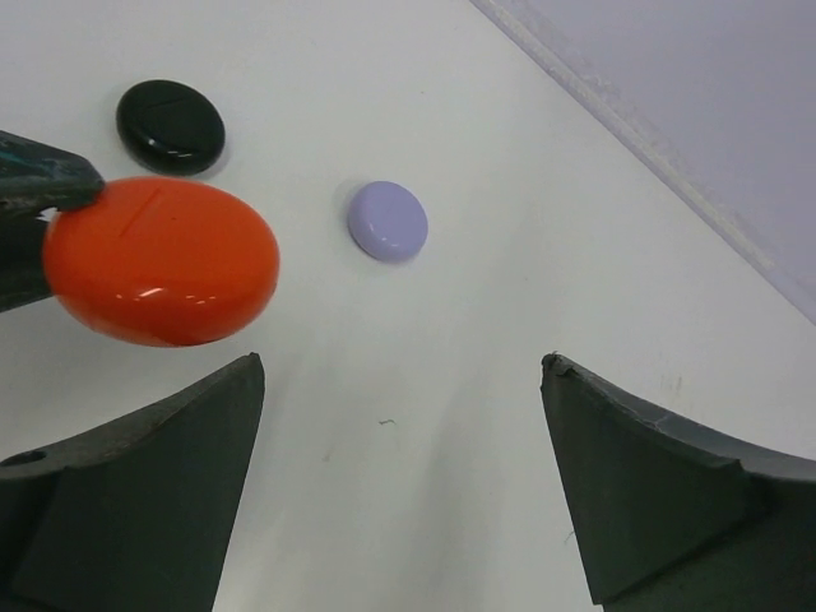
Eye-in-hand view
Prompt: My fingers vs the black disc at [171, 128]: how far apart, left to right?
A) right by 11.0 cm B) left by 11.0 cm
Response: B

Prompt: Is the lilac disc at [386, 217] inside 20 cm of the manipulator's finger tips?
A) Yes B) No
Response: A

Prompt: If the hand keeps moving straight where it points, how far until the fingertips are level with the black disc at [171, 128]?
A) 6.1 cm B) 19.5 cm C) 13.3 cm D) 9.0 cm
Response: C

